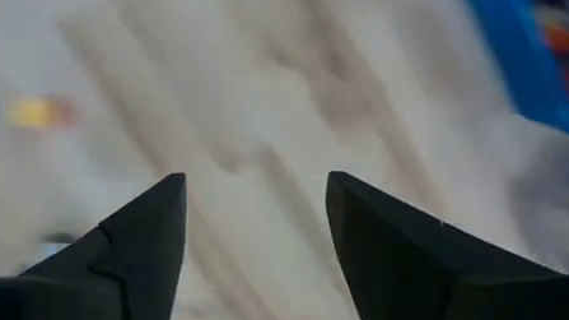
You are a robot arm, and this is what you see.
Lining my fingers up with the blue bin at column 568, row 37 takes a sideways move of 24.4 centimeters to the right.
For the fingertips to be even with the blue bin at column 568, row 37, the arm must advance 21.5 centimeters.
